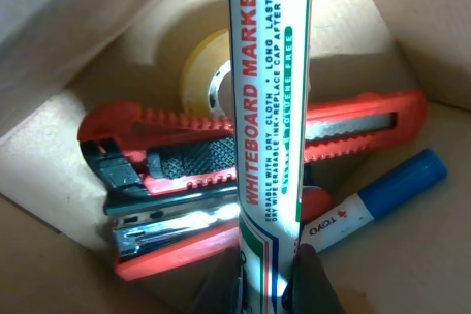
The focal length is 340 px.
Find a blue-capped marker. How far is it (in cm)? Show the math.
Pixel: (413, 177)
Edge pixels: (363, 189), (380, 217)
Apparent span = √((380 − 363)² + (217 − 189)²) = 33 px
Physical span ≈ 1.5 cm
Depth = focal length × physical span / apparent span = 340 × 1.5 / 33 = 15.5 cm
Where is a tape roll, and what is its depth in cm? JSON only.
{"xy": [207, 90], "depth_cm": 13.6}
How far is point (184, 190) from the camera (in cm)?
14.2
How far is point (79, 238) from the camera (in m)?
0.155
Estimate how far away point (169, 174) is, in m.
0.126
